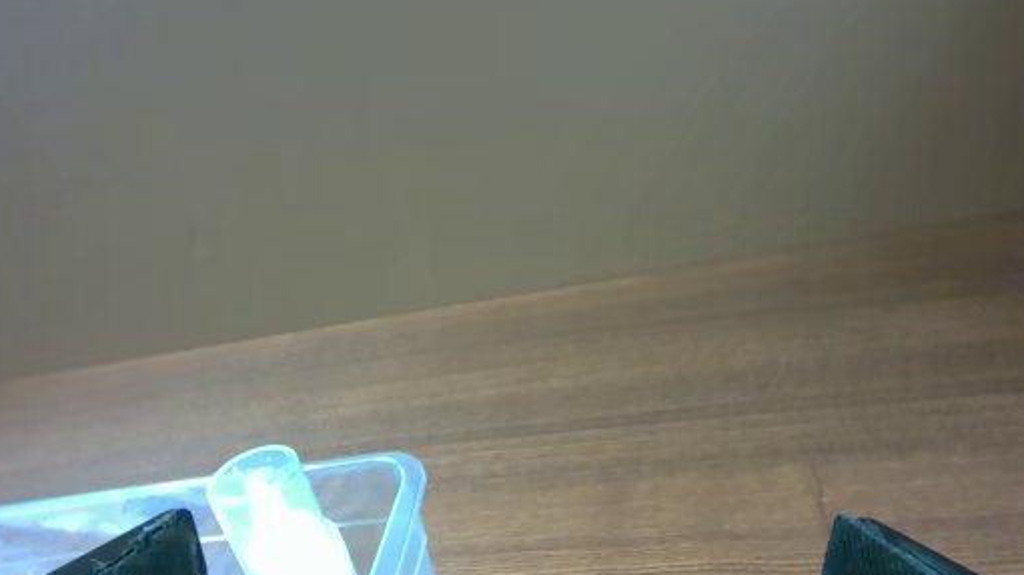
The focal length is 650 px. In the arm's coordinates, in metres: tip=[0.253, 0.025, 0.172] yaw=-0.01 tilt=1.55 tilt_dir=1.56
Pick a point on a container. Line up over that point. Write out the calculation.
Container: at (1, 545)
Where the gripper would land: below the picture
Offset right in the picture ≈ -0.298 m
Offset up in the picture ≈ 0.166 m
Picture right, in the arm's axes = (cos(yaw), sin(yaw)) = (cos(-0.01), sin(-0.01)) = (1.000, -0.010)
Picture up, in the arm's axes = (-sin(yaw), cos(yaw)) = (0.010, 1.000)
Move = offset right · picture right + offset up · picture up = -0.298 · (1.000, -0.010) + 0.166 · (0.010, 1.000) = (-0.296, 0.169) m
Goal = tip + move = (0.253, 0.025) + (-0.296, 0.169) = (-0.043, 0.194) m
Distance to move = √((-0.296)² + 0.169²) = 0.341 m
Lined up before moving (within 0.02 m)? 0.341 ≥ 0.02, so no
